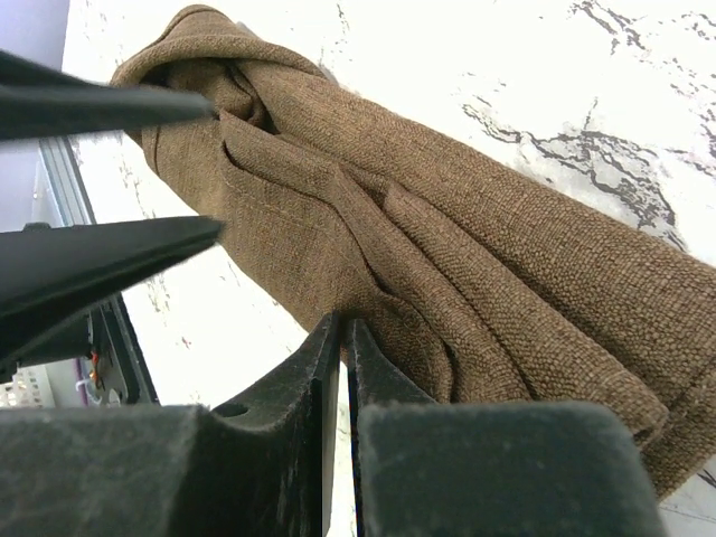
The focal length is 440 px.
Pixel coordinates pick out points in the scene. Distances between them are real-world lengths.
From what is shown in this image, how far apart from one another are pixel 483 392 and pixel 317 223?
0.258 feet

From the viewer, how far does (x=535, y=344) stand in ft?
0.334

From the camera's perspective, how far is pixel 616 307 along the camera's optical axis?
9.3 cm

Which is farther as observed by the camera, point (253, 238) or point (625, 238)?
point (253, 238)

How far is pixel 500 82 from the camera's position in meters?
0.119

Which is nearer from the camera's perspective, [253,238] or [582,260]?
[582,260]

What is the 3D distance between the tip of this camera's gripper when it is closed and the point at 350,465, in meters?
0.063

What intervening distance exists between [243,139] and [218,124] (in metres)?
0.026

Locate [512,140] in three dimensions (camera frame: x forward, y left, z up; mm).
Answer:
(118, -41, 35)

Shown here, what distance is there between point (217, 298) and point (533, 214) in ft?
0.611

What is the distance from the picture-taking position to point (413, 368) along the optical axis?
0.416 ft

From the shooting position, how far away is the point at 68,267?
0.096m

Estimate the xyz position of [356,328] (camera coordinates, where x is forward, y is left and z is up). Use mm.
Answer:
(130, 2, -17)

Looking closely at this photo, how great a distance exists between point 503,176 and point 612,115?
2.7cm

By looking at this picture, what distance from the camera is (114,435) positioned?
0.104 feet

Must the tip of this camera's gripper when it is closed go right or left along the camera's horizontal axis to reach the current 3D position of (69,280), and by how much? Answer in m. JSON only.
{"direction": "left", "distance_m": 0.056}

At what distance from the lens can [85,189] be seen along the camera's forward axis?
421 millimetres

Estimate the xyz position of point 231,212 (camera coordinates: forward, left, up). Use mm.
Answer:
(179, 53, 24)

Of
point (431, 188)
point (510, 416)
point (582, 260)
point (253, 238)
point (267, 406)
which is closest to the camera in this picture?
point (510, 416)

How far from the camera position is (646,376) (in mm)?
91

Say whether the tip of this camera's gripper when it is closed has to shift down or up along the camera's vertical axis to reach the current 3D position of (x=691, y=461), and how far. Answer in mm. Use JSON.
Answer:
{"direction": "down", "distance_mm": 19}

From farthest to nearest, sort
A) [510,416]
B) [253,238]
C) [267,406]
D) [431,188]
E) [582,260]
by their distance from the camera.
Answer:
[253,238] > [431,188] > [582,260] > [267,406] > [510,416]

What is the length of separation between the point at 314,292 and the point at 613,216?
97 mm

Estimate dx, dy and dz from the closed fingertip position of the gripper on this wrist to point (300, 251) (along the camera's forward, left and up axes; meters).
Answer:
(0.011, 0.016, 0.027)

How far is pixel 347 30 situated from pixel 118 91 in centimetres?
9.6

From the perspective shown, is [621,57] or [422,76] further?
[422,76]

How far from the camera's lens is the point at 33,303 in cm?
8.7
